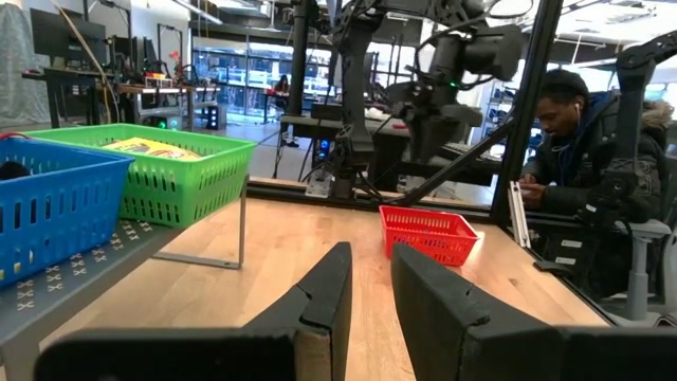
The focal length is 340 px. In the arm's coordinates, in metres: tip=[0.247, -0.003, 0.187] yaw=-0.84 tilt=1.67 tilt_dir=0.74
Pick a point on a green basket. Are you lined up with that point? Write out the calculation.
Green basket: at (177, 191)
Going straight down, the gripper lands: below the image
Gap right in the image ≈ -0.127 m
Gap up in the image ≈ 0.141 m
Image right, in the arm's axes = (cos(yaw), sin(yaw)) = (cos(-0.84), sin(-0.84)) = (0.667, -0.745)
Image up, in the arm's axes = (-sin(yaw), cos(yaw)) = (0.745, 0.667)
Move = gap right × image right + gap up × image up = -0.127 × (0.667, -0.745) + 0.141 × (0.745, 0.667) = (0.020, 0.189) m
Goal = tip + move = (0.247, -0.003) + (0.020, 0.189) = (0.267, 0.186) m
Length of the move = √(0.020² + 0.189²) = 0.190 m
Lined up (within 0.02 m)? 0.190 ≥ 0.02, so no
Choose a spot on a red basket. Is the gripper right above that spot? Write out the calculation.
Red basket: at (450, 238)
Going straight down, the gripper lands: below the image
Gap right in the image ≈ 0.171 m
Gap up in the image ≈ 0.389 m
Image right, in the arm's axes = (cos(yaw), sin(yaw)) = (cos(-0.84), sin(-0.84)) = (0.667, -0.745)
Image up, in the arm's axes = (-sin(yaw), cos(yaw)) = (0.745, 0.667)
Move = gap right × image right + gap up × image up = 0.171 × (0.667, -0.745) + 0.389 × (0.745, 0.667) = (0.404, 0.132) m
Goal = tip + move = (0.247, -0.003) + (0.404, 0.132) = (0.651, 0.129) m
Length of the move = √(0.404² + 0.132²) = 0.425 m
Lined up (within 0.02 m)? 0.425 ≥ 0.02, so no
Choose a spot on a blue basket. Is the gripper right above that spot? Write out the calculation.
Blue basket: at (59, 202)
Going straight down, the gripper lands: below the image
Gap right in the image ≈ -0.160 m
Gap up in the image ≈ 0.073 m
Image right, in the arm's axes = (cos(yaw), sin(yaw)) = (cos(-0.84), sin(-0.84)) = (0.667, -0.745)
Image up, in the arm's axes = (-sin(yaw), cos(yaw)) = (0.745, 0.667)
Move = gap right × image right + gap up × image up = -0.160 × (0.667, -0.745) + 0.073 × (0.745, 0.667) = (-0.052, 0.168) m
Goal = tip + move = (0.247, -0.003) + (-0.052, 0.168) = (0.195, 0.165) m
Length of the move = √((-0.052)² + 0.168²) = 0.176 m
Lined up (within 0.02 m)? 0.176 ≥ 0.02, so no
